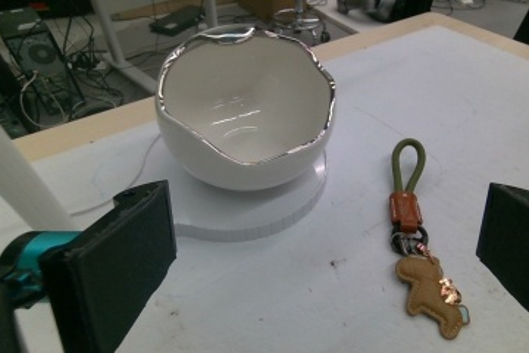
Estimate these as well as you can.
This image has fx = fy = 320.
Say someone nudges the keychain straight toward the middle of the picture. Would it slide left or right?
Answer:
left
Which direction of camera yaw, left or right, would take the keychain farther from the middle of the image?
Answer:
left
